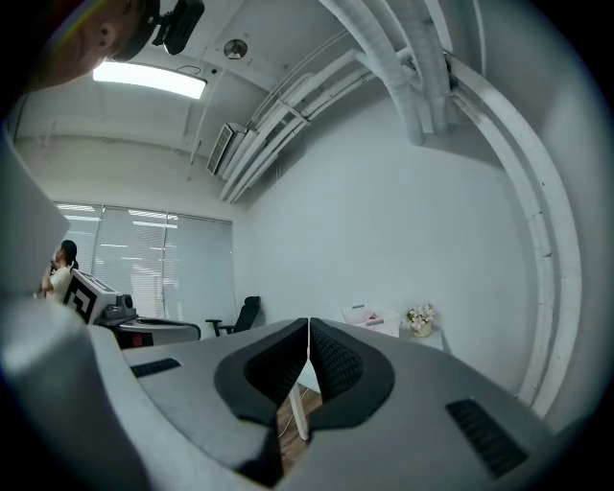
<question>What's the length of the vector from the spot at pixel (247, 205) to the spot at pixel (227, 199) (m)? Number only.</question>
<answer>0.41</answer>
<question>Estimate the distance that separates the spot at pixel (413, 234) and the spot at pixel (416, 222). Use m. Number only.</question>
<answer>0.08</answer>
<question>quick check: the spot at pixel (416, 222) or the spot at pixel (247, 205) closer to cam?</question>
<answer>spot at pixel (416, 222)</answer>
